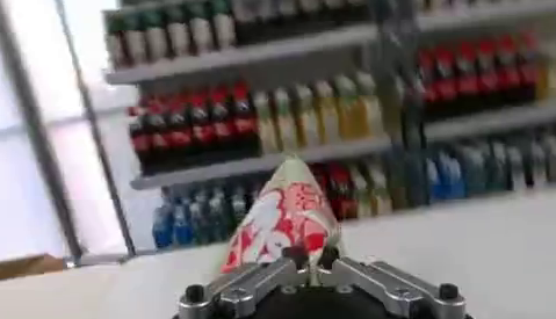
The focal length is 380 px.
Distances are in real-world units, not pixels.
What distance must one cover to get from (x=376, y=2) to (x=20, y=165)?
1.83 metres

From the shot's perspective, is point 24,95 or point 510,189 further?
point 24,95

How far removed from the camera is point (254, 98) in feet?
4.35

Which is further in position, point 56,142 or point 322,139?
point 56,142

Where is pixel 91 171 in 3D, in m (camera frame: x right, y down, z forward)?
(-0.945, 0.059, 1.955)

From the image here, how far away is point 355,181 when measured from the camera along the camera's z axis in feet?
4.47

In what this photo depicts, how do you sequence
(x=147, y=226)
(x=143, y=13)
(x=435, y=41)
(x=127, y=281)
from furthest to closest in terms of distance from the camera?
(x=147, y=226) → (x=435, y=41) → (x=143, y=13) → (x=127, y=281)

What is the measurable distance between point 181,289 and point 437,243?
347 mm

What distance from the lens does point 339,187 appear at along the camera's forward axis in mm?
1338

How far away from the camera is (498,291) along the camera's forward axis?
402 mm

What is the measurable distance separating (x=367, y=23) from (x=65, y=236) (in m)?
1.78

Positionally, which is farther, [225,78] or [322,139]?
[225,78]

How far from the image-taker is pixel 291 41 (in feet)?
3.94

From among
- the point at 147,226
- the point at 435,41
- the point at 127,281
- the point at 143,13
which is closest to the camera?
the point at 127,281

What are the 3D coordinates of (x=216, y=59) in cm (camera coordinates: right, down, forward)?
(-19.5, -31.8, 122.6)

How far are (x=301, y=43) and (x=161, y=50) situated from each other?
0.45 m

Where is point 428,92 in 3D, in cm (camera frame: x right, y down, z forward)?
(50.7, -22.6, 127.1)

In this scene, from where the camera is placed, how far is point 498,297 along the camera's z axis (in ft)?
1.29

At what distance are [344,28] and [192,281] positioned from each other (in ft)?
3.27

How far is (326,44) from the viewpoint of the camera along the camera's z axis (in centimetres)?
121.7

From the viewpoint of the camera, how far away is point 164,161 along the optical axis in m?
1.32

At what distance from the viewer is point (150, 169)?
1319mm

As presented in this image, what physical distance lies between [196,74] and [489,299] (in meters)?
1.35
